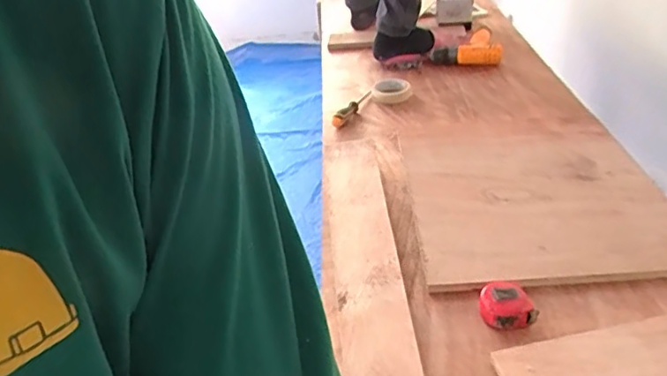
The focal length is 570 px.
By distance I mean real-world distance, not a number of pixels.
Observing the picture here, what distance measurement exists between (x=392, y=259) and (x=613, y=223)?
0.350 metres

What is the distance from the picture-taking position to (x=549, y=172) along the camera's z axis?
3.332ft

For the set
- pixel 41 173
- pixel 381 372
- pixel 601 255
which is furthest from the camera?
pixel 601 255

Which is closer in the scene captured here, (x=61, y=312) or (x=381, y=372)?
(x=61, y=312)

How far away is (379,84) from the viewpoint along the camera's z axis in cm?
143.2

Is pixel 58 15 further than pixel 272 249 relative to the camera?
No

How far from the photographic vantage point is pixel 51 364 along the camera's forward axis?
7.97 inches

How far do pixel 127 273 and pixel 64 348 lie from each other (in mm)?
35

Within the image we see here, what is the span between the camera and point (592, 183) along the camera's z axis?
3.189 ft

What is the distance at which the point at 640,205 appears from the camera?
0.932m

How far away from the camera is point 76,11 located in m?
0.197

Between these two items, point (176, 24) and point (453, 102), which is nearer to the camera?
point (176, 24)

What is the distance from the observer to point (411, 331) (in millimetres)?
765

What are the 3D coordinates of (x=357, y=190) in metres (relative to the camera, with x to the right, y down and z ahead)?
(0.044, 0.004, 1.022)

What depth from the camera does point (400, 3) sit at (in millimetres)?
1481

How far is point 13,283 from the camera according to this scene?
189 millimetres

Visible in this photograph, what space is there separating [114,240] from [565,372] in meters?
0.618

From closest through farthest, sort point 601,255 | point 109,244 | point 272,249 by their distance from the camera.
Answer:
point 109,244
point 272,249
point 601,255

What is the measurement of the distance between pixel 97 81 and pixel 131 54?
0.017 meters

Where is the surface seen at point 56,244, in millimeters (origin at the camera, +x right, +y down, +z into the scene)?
(-95, 19, 195)

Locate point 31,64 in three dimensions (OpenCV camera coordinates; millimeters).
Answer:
(-102, -41, 192)

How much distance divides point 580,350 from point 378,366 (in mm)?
249

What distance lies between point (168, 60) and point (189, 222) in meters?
0.069
